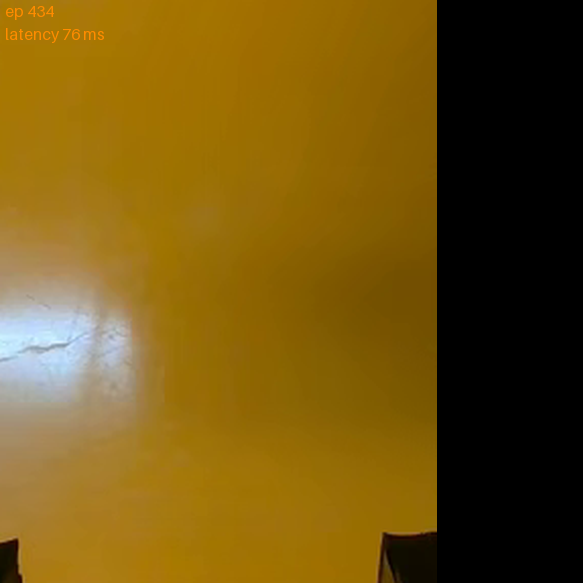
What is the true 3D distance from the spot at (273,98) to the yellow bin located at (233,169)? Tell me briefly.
Estimated: 0.020 meters.
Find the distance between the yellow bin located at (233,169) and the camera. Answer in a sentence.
The camera is 0.191 meters from the yellow bin located at (233,169).
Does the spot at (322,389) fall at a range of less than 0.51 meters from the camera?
Yes.
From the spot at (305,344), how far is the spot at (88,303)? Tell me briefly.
Looks like 0.059 meters.
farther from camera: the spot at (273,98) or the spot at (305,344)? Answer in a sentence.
The spot at (305,344) is more distant.
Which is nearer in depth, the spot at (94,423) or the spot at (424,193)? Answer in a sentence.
The nearer one is the spot at (424,193).
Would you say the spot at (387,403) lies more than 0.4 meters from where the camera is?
No.
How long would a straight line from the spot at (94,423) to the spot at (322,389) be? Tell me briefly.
Roughly 0.066 meters.
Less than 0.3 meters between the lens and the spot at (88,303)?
Yes.
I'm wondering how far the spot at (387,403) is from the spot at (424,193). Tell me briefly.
Looks like 0.066 meters.
